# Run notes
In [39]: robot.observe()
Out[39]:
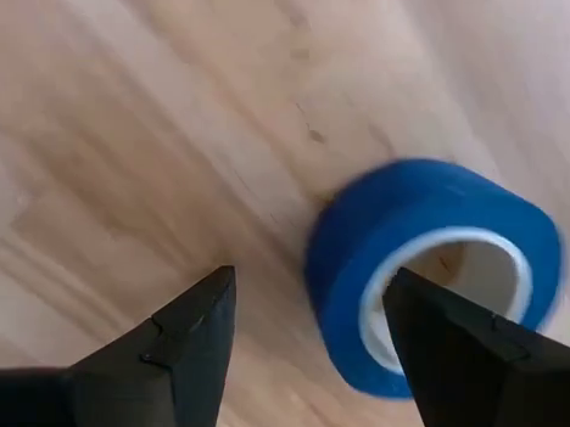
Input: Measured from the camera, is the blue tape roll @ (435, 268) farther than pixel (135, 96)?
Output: Yep
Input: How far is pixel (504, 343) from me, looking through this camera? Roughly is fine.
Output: 64 millimeters
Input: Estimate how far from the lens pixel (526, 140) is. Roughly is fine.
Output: 96 millimeters
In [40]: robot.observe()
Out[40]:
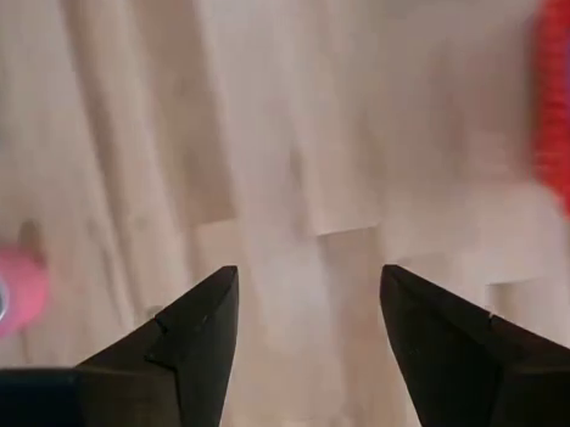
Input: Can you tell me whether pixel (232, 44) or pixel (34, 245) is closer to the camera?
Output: Pixel (232, 44)
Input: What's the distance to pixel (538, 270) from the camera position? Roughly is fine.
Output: 216 millimeters
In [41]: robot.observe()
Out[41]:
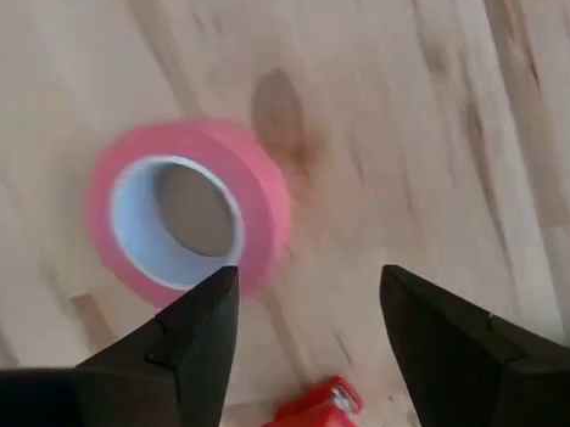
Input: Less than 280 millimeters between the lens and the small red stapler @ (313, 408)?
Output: Yep
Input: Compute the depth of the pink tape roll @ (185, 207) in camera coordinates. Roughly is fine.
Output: 143 millimeters
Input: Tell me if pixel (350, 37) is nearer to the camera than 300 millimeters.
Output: Yep
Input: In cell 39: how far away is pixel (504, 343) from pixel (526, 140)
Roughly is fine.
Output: 55 millimeters
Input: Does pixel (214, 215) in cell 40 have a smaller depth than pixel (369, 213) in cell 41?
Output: Nope
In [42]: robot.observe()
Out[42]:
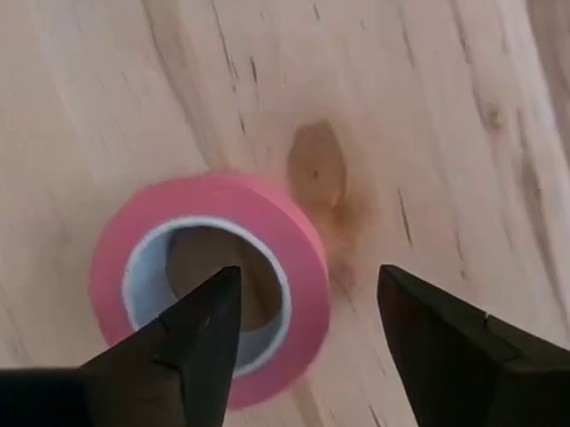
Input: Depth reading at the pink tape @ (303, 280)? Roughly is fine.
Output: 101 millimeters
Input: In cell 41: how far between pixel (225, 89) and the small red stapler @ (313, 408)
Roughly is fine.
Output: 118 millimeters
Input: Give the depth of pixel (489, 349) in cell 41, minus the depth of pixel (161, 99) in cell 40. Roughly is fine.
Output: -179 millimeters
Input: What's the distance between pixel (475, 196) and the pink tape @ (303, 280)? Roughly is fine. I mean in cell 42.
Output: 55 millimeters
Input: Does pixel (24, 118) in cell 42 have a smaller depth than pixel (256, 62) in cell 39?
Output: Nope
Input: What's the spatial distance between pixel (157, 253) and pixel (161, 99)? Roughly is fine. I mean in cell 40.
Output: 98 millimeters
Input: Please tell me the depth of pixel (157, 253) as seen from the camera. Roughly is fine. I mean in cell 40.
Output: 253 millimeters
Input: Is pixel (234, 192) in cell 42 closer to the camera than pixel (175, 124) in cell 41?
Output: Yep
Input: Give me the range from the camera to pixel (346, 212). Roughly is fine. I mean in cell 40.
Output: 231 millimeters
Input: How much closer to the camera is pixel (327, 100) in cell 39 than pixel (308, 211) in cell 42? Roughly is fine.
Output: 31 millimeters
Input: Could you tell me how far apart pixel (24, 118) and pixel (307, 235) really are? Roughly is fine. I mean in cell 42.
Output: 96 millimeters
